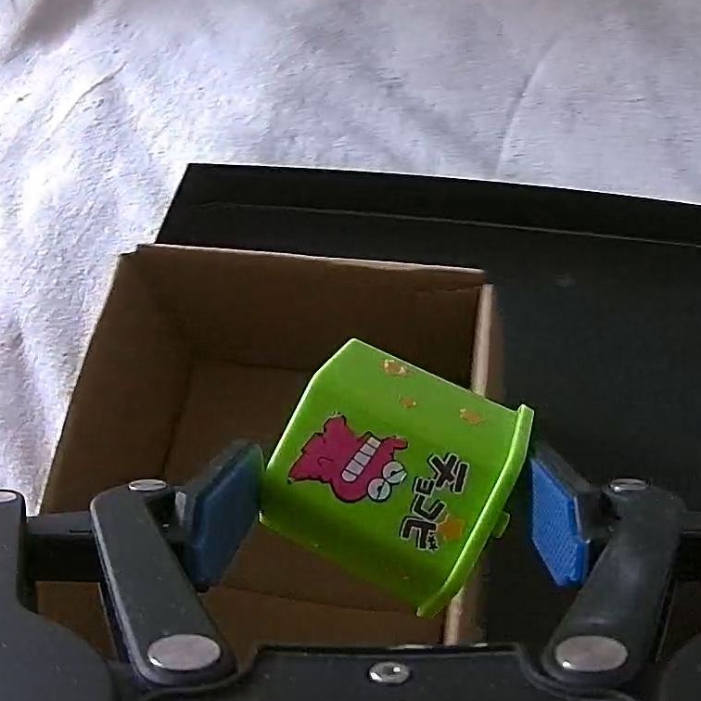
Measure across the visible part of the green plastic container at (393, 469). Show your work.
Physical span ≈ 4.0 cm
Edges: (348, 569), (444, 380)
Apparent span = √((444 - 348)² + (569 - 380)²) = 212 px
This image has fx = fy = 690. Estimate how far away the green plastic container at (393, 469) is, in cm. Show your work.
Depth = focal length · physical span / apparent span = 690 · 4.0 / 212 = 13.0 cm
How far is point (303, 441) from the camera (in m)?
0.125
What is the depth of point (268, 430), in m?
0.302
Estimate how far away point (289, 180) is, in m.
0.367
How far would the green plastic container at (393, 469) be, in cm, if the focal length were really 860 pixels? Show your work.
Depth = focal length · physical span / apparent span = 860 · 4.0 / 212 = 16.2 cm
